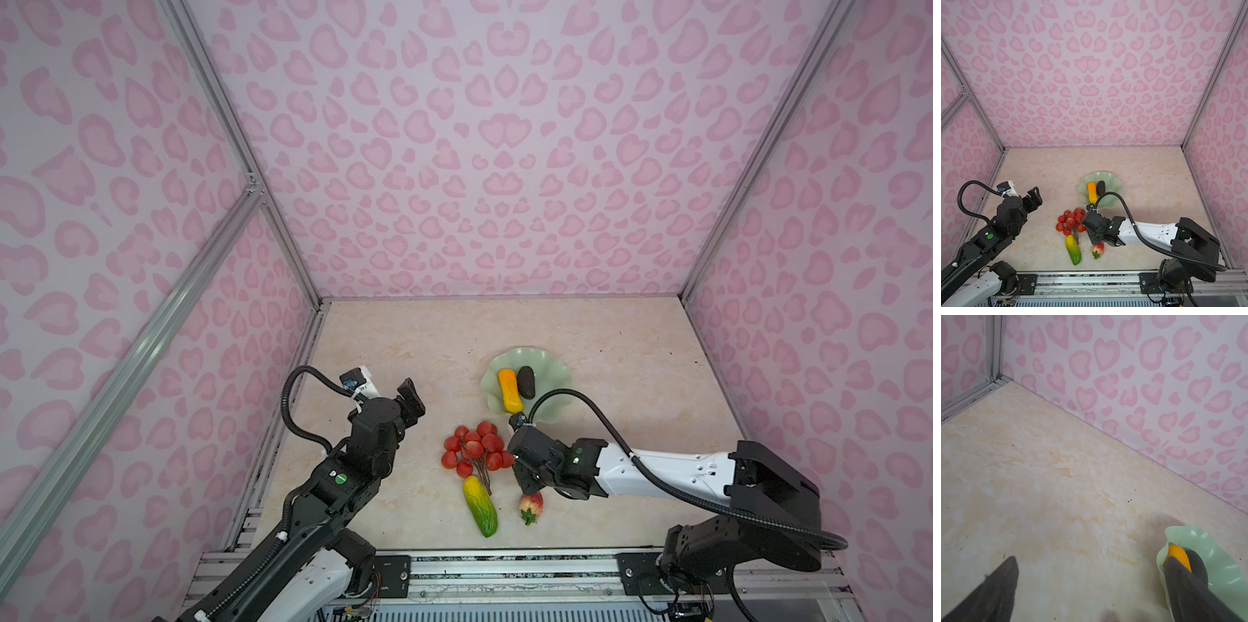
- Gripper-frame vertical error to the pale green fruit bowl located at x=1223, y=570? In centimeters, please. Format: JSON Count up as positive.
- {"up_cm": -26.8}
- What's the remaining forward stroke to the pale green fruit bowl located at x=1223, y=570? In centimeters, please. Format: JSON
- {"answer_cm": 17.8}
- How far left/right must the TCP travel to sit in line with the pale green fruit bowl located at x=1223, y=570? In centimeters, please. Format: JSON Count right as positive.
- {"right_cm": 29.5}
